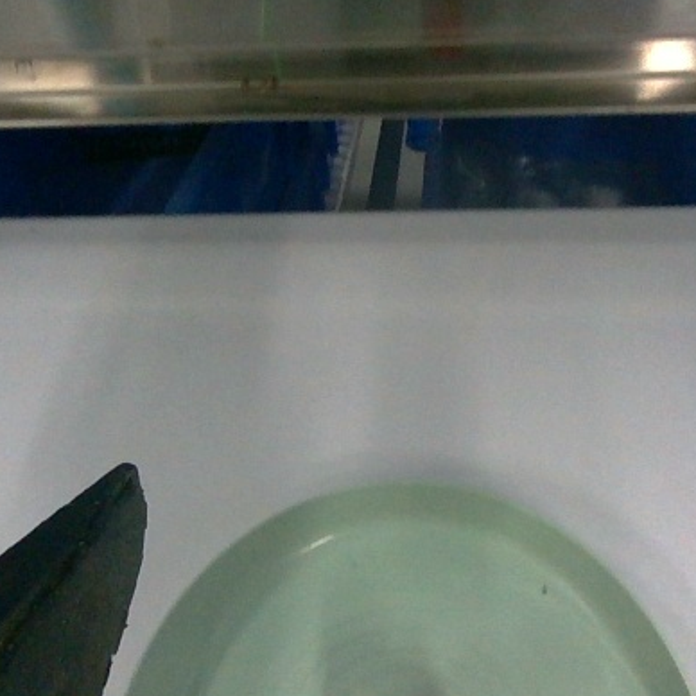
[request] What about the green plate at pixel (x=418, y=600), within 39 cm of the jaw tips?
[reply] Yes.
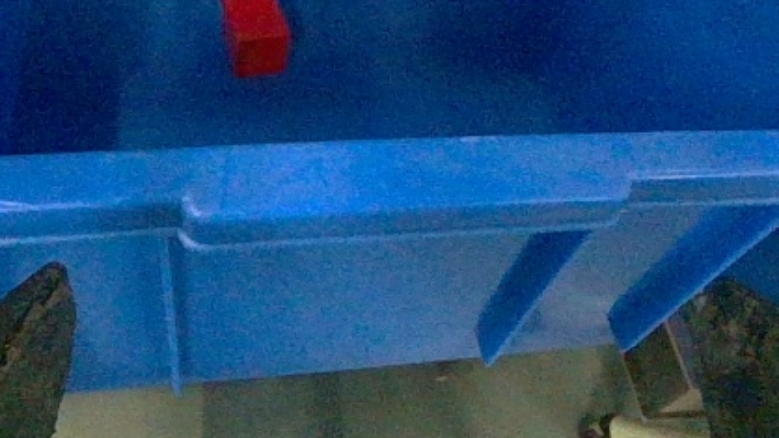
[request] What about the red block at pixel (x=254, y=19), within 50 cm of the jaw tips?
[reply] Yes.
